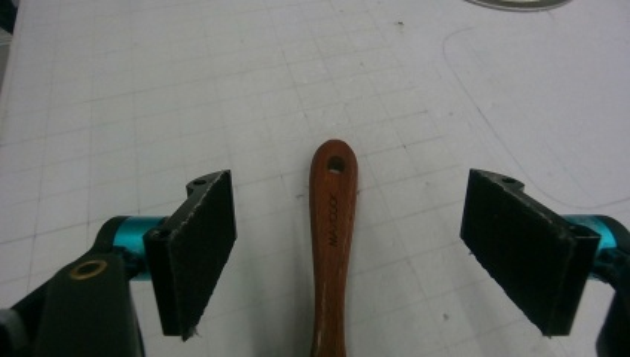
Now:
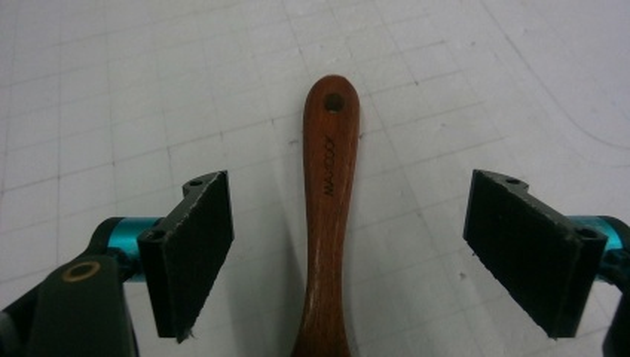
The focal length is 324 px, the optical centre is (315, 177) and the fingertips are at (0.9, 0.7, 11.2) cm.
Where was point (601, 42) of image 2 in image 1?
[553, 117]
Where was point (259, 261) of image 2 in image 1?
[271, 302]
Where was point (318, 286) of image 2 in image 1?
[325, 325]
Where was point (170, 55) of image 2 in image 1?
[191, 114]
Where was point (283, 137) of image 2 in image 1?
[291, 191]
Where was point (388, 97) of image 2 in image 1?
[381, 158]
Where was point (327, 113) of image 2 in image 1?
[331, 174]
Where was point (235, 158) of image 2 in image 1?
[249, 209]
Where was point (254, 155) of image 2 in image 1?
[266, 207]
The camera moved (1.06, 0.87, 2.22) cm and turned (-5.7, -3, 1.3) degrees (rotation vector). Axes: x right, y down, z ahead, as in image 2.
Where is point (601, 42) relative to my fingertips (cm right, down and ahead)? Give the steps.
In image 1: (553, 117)
Lens distortion: small
Without the rotation = (553, 117) rotated by (5.7, 3, -1.3) degrees = (585, 74)
Parallax in y = 74 - 42 = 32 px
Pixels from centre = 74 - 177 = -103 px
Depth = (focal length * move down - pixels from centre * move ahead) / parallax = (324 * 0.87 - (-103) * 2.22) / 32 = (281.88 - (-228.66)) / 32 = 510.54 / 32 = 16.0 cm
Right of the camera = (x - centre x) * depth / focal length = (601 - 315) * 16.0 / 324 = 14.1 cm
Down from the camera = (y - centre y) * depth / focal length = (42 - 177) * 16.0 / 324 = -6.7 cm
From the fingertips = (right, down, depth) - fingertips = (14.1, -6.7, 16.0) - (0.9, 0.7, 11.2) = (13.2, -7.4, 4.8) cm
Between the fingers? no
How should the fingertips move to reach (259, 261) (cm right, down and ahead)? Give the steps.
In image 1: (271, 302)
Lens distortion: small
Without the rotation = (271, 302) rotated by (5.7, 3, -1.3) degrees = (292, 266)
Parallax in x = 292 - 259 = 33 px
Pixels from centre = 292 - 315 = -23 px
Depth = (focal length * move right - pixels from centre * move ahead) / parallax = (324 * 1.06 - (-23) * 2.22) / 33 = (343.44 - (-51.06)) / 33 = 394.5 / 33 = 12.0 cm
Right of the camera = (x - centre x) * depth / focal length = (259 - 315) * 12.0 / 324 = -2.1 cm
Down from the camera = (y - centre y) * depth / focal length = (261 - 177) * 12.0 / 324 = 3.1 cm
From the fingertips = (right, down, depth) - fingertips = (-2.1, 3.1, 12.0) - (0.9, 0.7, 11.2) = (-3.0, 2.4, 0.8) cm
Between the fingers? no
